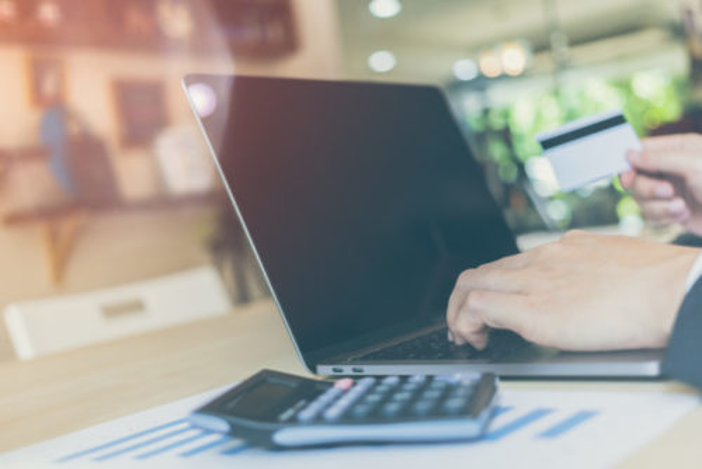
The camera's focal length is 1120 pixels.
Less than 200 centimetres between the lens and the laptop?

yes

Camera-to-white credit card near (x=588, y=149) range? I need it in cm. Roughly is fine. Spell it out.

ninety-two centimetres

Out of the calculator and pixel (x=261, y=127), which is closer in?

the calculator

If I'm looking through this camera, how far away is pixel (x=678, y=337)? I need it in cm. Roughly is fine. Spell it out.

fifty-nine centimetres

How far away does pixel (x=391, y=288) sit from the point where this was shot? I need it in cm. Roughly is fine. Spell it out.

eighty-four centimetres

